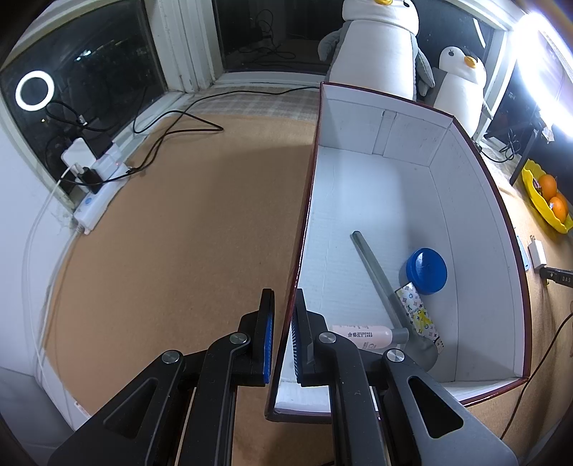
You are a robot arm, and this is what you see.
camera range to the spot at x=195, y=313: 19.1 centimeters
camera range to the spot at x=154, y=314: 19.0 centimeters
camera range to the spot at x=430, y=237: 22.1 centimeters
camera range to the spot at x=223, y=329: 18.4 centimeters
camera range to the spot at x=448, y=322: 17.1 centimeters
camera range to the spot at x=419, y=217: 23.4 centimeters
